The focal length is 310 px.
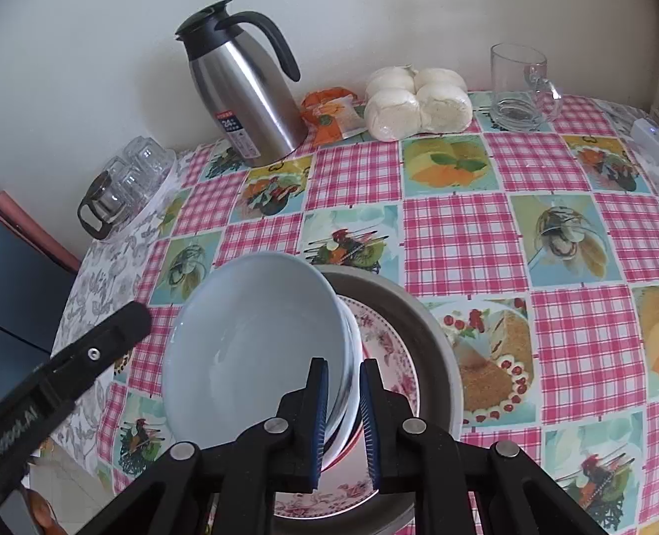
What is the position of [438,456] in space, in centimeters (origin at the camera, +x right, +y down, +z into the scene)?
(2.7, 4.7, 6.2)

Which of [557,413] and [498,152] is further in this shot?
[498,152]

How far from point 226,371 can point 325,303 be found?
0.243ft

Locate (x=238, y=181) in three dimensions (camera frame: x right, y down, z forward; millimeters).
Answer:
(-149, -143, 476)

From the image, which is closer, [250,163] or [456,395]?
[456,395]

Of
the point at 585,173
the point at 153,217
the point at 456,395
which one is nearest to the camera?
the point at 456,395

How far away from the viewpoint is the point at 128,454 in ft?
0.914

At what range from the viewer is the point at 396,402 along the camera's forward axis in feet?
0.301

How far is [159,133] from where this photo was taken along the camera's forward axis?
0.614 meters

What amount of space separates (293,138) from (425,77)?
0.226 meters

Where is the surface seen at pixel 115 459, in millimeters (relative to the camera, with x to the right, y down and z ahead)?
(-299, 256, 280)

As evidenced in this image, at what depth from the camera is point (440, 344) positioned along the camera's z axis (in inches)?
7.77

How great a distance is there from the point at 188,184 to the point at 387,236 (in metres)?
0.420

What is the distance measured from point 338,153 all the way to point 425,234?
0.642 feet

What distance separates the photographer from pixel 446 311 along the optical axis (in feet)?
0.856

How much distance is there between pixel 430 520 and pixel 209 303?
5.99 inches

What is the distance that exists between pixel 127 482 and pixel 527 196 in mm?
611

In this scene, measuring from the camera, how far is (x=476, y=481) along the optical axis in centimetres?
5.9

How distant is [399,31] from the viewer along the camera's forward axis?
0.391 meters

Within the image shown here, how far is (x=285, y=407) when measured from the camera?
90mm

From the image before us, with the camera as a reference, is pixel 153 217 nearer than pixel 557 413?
No

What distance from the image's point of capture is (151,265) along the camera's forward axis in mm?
449

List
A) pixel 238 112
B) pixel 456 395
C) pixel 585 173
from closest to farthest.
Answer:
1. pixel 456 395
2. pixel 585 173
3. pixel 238 112
